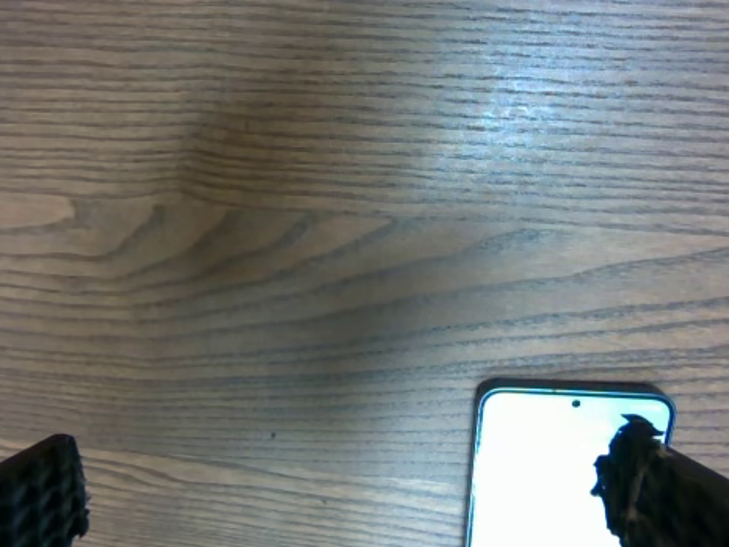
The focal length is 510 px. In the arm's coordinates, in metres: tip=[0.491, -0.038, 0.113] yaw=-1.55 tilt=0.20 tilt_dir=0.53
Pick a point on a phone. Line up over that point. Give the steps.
Phone: at (551, 422)
Going straight down, the gripper lands at: (357, 287)
Error right in the image ~ 0.083 m
Error up in the image ~ -0.054 m
Image right, in the arm's axes = (cos(yaw), sin(yaw)) = (cos(-1.55), sin(-1.55)) = (0.021, -1.000)
Image up, in the arm's axes = (-sin(yaw), cos(yaw)) = (1.000, 0.021)
Move = error right * image right + error up * image up = 0.083 * (0.021, -1.000) + (-0.054) * (1.000, 0.021) = (-0.052, -0.084) m
New position = tip + move = (0.491, -0.038) + (-0.052, -0.084) = (0.439, -0.122) m
Distance to move = sqrt((-0.052)**2 + (-0.084)**2) = 0.099 m
Lined up to begin with (within 0.02 m)? 0.099 >= 0.02, so no
